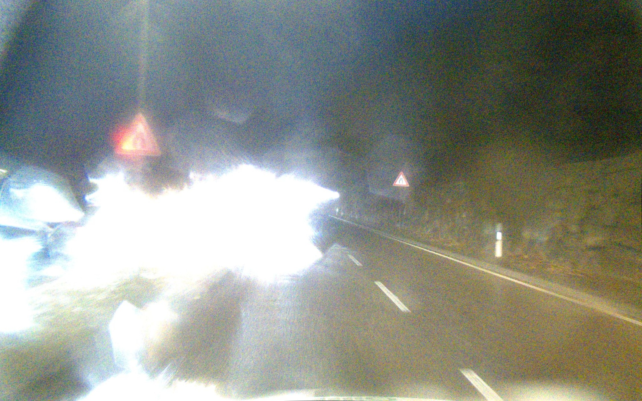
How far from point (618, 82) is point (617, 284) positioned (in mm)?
10828

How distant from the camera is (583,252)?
37.4 ft

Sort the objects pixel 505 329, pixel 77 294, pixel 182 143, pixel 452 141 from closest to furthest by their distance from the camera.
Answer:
pixel 505 329 < pixel 77 294 < pixel 182 143 < pixel 452 141

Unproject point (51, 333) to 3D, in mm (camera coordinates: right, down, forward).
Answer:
(-2968, 1405, 5842)

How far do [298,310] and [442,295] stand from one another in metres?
2.91

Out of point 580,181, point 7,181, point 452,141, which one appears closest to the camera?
point 580,181

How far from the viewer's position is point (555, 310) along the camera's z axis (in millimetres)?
8080

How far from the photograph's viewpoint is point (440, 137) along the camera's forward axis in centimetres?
3372

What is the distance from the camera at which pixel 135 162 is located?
1010 centimetres

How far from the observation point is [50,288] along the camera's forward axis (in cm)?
897

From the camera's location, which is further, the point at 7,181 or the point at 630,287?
the point at 7,181

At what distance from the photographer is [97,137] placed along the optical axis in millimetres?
9899

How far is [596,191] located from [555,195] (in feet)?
5.09

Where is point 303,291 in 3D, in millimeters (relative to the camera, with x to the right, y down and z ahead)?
(-398, 1581, 9501)

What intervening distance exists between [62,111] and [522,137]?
19.1 m

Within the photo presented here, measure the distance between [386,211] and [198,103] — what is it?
2573 cm

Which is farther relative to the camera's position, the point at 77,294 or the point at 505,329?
the point at 77,294

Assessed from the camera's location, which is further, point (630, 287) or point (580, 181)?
point (580, 181)

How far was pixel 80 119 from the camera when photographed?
31.8 feet

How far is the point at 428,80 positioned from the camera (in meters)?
38.5

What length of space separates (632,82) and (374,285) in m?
10.7

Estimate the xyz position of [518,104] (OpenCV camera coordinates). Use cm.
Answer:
(979, -451, 2748)

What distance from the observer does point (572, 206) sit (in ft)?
39.2
